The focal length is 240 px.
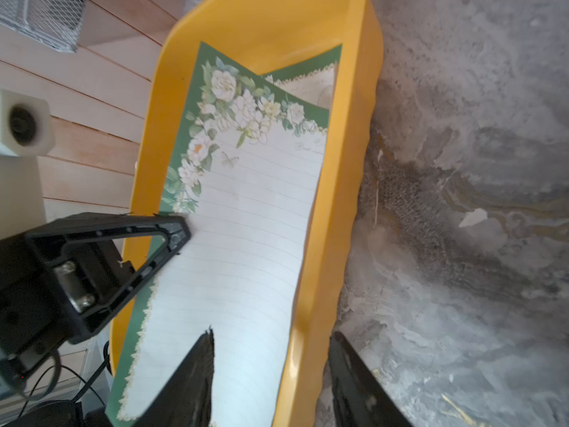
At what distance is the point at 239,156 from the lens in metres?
0.16

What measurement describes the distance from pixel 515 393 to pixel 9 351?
22.7cm

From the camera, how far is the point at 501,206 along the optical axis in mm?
124

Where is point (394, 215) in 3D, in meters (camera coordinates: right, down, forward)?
(0.068, 0.001, 0.155)

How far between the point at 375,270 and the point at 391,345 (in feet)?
0.14

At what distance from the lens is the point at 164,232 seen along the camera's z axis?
5.63 inches

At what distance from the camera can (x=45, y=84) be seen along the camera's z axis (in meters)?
0.35

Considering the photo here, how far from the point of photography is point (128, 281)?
13.8cm

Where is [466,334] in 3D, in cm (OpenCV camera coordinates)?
(9.2, 5.7, 12.8)

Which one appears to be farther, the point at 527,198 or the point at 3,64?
the point at 3,64

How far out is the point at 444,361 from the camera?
13.3 cm

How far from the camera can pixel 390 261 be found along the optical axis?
0.15m

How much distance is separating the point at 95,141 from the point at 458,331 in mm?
556

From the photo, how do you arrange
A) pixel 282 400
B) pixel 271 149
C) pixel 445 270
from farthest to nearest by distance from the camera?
pixel 271 149 > pixel 445 270 > pixel 282 400

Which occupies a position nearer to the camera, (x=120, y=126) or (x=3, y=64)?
(x=3, y=64)

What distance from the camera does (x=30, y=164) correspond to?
4.93 inches

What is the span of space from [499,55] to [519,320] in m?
0.12

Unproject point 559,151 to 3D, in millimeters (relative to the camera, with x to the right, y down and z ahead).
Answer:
(123, -26, 114)

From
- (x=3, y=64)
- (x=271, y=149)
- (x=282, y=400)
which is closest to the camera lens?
(x=282, y=400)

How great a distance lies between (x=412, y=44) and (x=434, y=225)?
0.357ft

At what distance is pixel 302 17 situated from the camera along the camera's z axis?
186 mm

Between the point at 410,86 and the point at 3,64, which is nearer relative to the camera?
the point at 410,86

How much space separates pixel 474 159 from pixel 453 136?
1.7cm
